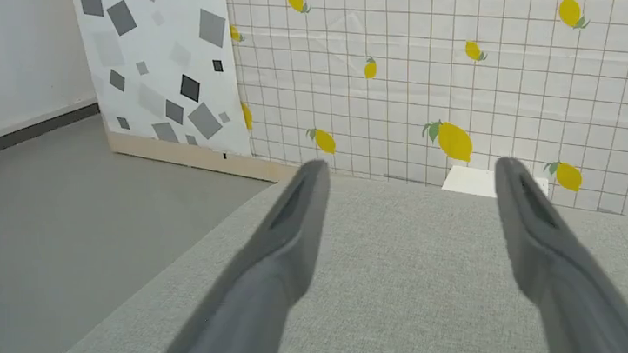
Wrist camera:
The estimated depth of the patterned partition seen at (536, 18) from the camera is 29.7 inches.
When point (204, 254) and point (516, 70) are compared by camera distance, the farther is point (516, 70).
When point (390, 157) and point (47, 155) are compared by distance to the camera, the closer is point (390, 157).
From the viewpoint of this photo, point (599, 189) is 33.0 inches away.
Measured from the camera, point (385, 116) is 39.8 inches away.
